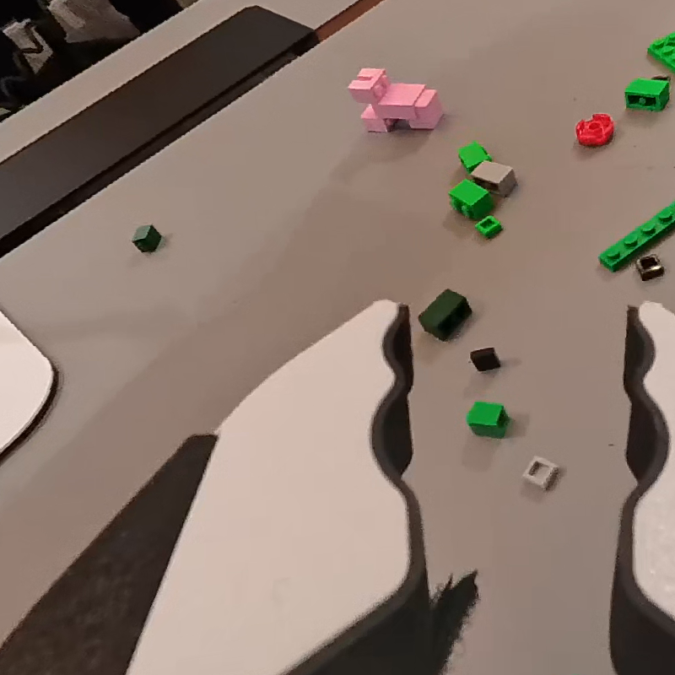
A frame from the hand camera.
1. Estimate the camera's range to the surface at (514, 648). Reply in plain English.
Around 0.163 metres.
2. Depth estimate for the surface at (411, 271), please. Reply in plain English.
Approximately 0.271 metres.
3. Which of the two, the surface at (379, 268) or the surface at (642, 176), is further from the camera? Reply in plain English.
The surface at (379, 268).
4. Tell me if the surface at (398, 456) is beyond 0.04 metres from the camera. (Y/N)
Y
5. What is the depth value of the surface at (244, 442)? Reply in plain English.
Roughly 0.097 metres.
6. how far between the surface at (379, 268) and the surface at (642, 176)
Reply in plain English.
It's about 0.111 metres.
